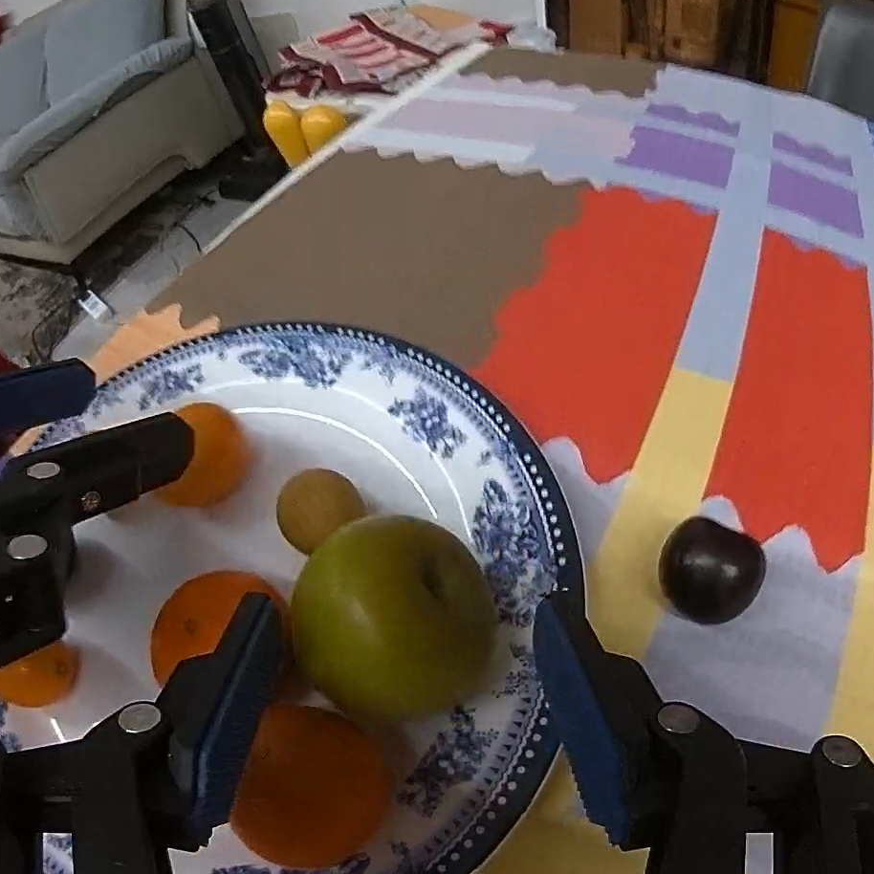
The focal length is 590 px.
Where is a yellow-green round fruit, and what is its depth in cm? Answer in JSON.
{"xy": [316, 502], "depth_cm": 16.2}
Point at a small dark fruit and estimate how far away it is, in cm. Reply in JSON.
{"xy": [710, 566], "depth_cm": 13.5}
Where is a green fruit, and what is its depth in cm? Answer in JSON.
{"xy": [396, 618], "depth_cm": 11.5}
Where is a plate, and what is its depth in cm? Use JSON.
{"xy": [369, 406], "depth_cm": 20.1}
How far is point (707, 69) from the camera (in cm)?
88.6
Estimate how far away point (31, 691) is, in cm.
14.1
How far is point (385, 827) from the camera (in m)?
0.121
